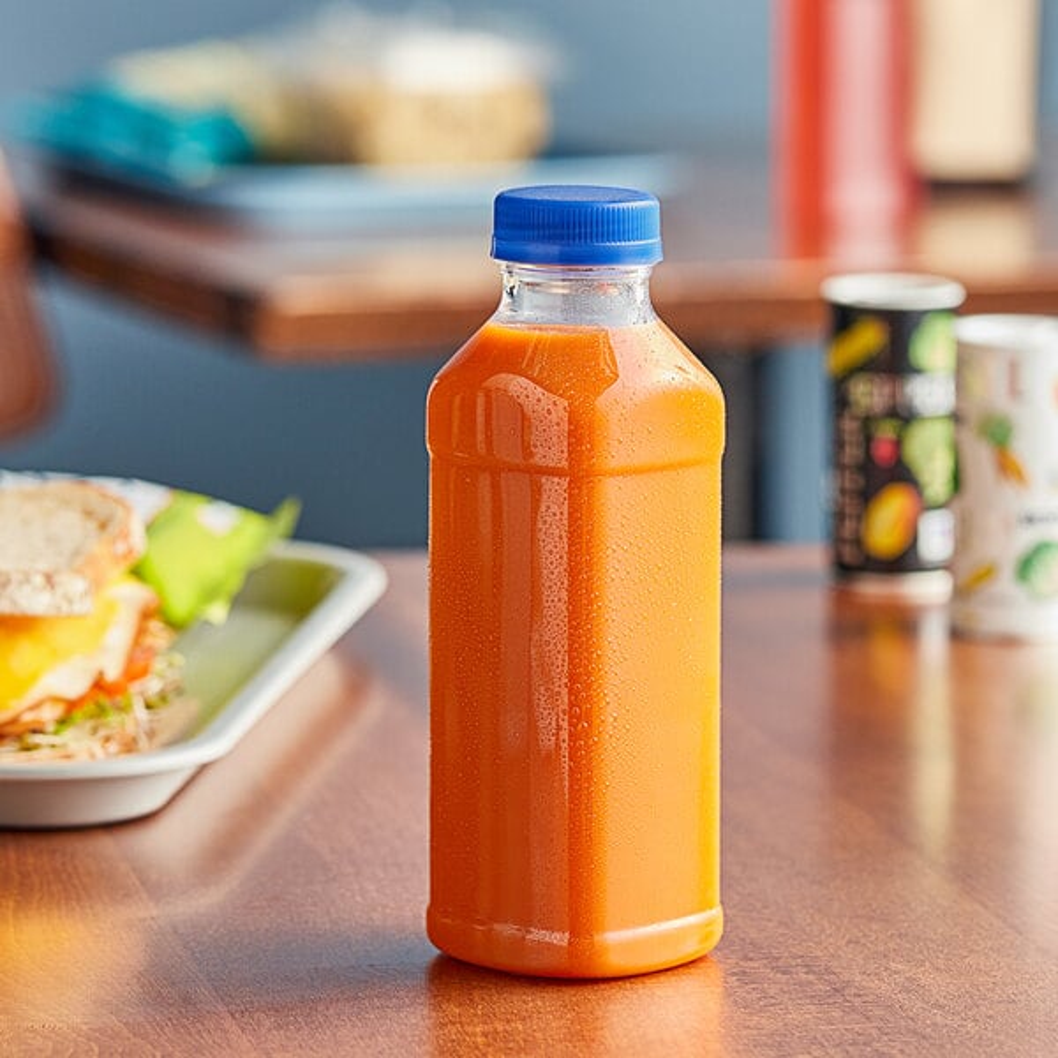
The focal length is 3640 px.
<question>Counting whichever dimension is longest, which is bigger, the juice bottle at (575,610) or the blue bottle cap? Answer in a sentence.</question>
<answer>Out of the juice bottle at (575,610) and the blue bottle cap, the one that is bigger in person is the juice bottle.</answer>
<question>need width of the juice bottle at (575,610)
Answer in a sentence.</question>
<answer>To fit around the juice bottle at (575,610), the fingers should spread 6.8 cm.</answer>
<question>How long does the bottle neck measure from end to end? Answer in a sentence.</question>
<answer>From one end to the other, the bottle neck is roughly 3.5 cm.</answer>
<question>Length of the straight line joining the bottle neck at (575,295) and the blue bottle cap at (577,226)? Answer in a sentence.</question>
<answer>The 3D distance between the bottle neck at (575,295) and the blue bottle cap at (577,226) comes to 2.7 cm.</answer>
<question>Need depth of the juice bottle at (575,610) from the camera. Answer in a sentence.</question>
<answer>Along the camera's viewing axis, the juice bottle at (575,610) is 85.5 cm out.</answer>
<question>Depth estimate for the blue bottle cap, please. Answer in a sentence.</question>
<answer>Judging by eye, the blue bottle cap is 84.0 cm from the camera.</answer>
